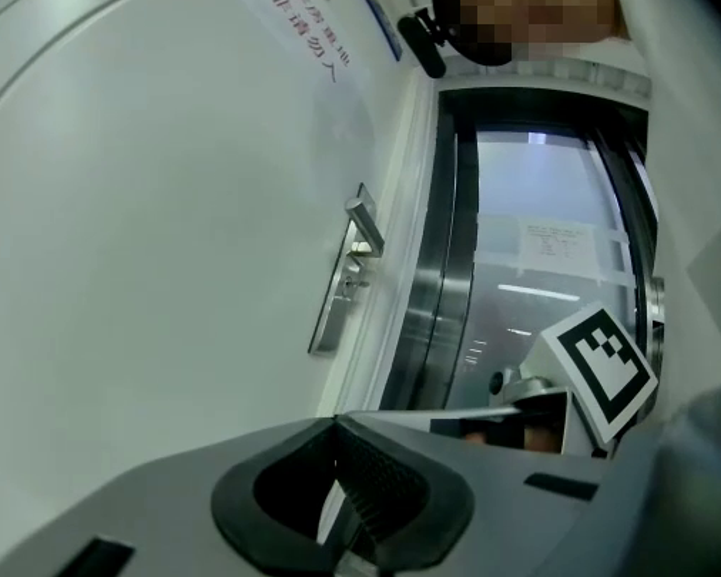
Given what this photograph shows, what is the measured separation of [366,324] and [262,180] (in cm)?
30.7

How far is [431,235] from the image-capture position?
0.790 metres

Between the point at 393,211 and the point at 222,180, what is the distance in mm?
377

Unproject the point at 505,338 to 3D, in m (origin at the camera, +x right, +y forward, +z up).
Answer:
(0.492, 0.659, -0.156)

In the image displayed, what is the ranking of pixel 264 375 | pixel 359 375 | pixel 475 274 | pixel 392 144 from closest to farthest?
pixel 264 375
pixel 359 375
pixel 392 144
pixel 475 274

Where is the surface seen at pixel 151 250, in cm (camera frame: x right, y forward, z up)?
(-16.6, 12.7, 3.7)

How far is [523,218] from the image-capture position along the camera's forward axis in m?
0.771

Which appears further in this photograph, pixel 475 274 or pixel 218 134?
pixel 475 274

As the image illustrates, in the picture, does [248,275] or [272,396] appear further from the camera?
[272,396]

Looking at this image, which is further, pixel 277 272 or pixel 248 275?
pixel 277 272

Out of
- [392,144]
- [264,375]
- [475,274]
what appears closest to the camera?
[264,375]

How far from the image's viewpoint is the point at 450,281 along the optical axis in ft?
2.593

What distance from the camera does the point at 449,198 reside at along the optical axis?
873mm

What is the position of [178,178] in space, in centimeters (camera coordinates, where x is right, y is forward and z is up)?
(-15.1, 13.9, 10.0)

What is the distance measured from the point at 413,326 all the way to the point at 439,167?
0.722m

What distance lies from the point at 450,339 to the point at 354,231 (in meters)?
0.537

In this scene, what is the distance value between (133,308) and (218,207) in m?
0.120

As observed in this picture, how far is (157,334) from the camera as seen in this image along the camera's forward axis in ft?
0.439

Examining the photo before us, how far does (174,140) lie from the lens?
0.128 m

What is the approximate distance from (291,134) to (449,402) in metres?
0.809

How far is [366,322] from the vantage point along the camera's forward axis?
423 mm

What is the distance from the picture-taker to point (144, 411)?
0.116 m

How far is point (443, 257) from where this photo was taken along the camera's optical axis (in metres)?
0.791
